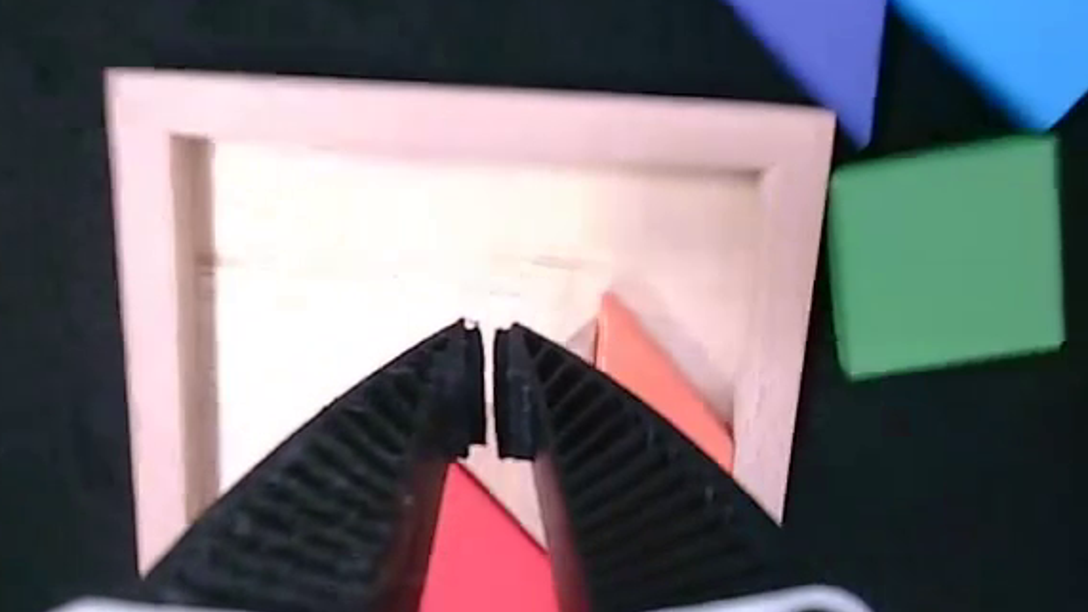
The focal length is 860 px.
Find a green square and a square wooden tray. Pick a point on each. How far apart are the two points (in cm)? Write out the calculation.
Green square: at (942, 250), depth ≈ 14.8 cm
Square wooden tray: at (473, 115), depth ≈ 14.8 cm
Difference in the image plane ≈ 8.3 cm
Depth difference = 14.8 − 14.8 = 0.0 cm
Total distance = √(difference in the image plane² + depth difference²) = √(8.3² + 0.0²) = 8.3 cm
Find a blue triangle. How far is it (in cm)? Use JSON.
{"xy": [1048, 23], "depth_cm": 13.9}
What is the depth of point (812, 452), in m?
0.16
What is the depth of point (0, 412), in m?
0.18
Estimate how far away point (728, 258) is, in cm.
15.3
